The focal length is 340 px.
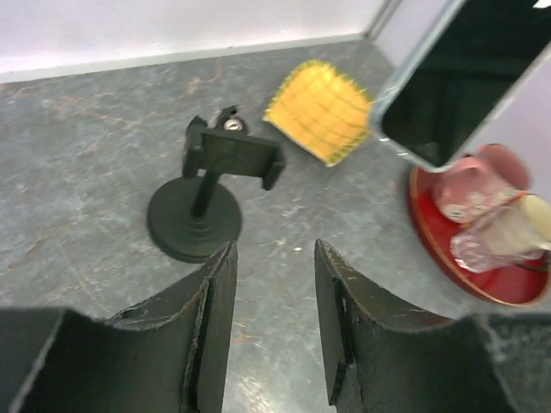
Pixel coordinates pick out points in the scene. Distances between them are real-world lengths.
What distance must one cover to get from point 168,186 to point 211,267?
0.316m

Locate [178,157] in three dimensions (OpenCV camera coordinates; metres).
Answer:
(-0.134, -0.066, 0.444)

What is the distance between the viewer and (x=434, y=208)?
579 millimetres

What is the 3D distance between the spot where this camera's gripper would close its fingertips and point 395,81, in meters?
0.113

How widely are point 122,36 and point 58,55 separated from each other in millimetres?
88

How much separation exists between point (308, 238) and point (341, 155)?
142 mm

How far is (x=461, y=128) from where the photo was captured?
0.210 m

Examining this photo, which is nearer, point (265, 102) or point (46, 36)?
point (46, 36)

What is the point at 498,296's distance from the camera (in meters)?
0.531

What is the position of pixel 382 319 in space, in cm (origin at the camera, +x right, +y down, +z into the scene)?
(2.0, 2.2, 6.7)

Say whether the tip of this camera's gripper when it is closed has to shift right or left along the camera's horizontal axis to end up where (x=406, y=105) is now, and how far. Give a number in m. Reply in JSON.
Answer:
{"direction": "right", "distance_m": 0.073}

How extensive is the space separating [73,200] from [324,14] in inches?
23.63

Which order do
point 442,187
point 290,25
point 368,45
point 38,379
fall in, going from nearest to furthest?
point 38,379
point 442,187
point 290,25
point 368,45

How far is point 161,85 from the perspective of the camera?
1.616 feet

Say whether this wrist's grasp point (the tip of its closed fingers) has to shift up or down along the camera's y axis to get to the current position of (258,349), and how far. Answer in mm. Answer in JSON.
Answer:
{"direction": "down", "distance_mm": 135}

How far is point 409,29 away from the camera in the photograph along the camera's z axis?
0.763 meters

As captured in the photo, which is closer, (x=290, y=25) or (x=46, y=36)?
(x=46, y=36)

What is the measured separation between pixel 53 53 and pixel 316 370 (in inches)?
20.48

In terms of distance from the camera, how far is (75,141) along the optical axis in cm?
40.3

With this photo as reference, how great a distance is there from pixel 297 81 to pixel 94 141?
331mm

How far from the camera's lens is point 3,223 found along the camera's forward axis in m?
0.333

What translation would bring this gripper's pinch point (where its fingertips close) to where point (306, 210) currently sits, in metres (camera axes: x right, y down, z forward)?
(0.039, -0.015, 0.331)

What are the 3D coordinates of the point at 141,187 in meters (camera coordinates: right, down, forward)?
(-0.168, -0.025, 0.406)

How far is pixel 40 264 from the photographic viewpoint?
0.328 m

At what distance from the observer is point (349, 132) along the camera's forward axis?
0.565 m

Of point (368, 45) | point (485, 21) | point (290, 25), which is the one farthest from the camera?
point (368, 45)

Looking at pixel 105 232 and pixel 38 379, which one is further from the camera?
pixel 105 232
